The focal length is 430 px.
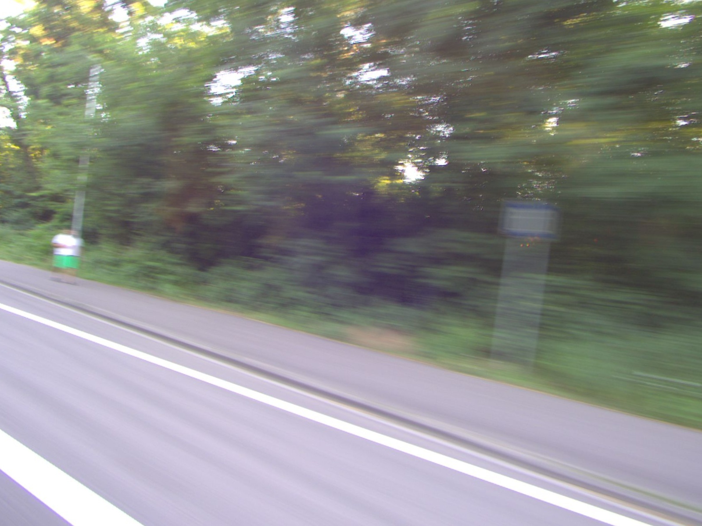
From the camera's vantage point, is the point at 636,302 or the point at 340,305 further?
the point at 340,305

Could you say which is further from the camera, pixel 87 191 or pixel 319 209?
pixel 87 191

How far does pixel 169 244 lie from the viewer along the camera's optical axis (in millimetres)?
17094

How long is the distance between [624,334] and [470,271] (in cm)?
297

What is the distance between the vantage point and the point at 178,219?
15013 millimetres

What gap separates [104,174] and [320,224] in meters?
8.78

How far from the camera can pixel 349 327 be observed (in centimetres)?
1042

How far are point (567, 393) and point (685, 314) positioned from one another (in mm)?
2945

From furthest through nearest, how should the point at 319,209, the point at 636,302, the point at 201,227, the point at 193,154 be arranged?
the point at 201,227 → the point at 319,209 → the point at 193,154 → the point at 636,302

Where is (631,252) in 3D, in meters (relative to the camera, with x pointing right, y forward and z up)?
(5.51, 8.77, 0.20)

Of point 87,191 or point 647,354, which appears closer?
point 647,354

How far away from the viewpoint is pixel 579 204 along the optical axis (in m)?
7.88

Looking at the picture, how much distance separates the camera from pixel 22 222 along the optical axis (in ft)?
87.0

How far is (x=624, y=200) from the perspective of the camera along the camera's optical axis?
7321 mm

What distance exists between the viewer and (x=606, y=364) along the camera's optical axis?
23.3 feet

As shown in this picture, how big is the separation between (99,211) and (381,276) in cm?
1454

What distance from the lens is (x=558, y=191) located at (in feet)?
26.7

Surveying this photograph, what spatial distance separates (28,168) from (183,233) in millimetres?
26297

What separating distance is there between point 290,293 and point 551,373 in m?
5.92

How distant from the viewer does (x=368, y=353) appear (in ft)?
27.6

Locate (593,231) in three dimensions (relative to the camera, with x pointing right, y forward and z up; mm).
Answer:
(4449, 8167, 552)

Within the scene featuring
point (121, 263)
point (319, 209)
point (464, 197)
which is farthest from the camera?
point (121, 263)

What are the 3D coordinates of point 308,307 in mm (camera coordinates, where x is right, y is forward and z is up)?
(-1091, 10868, -1097)
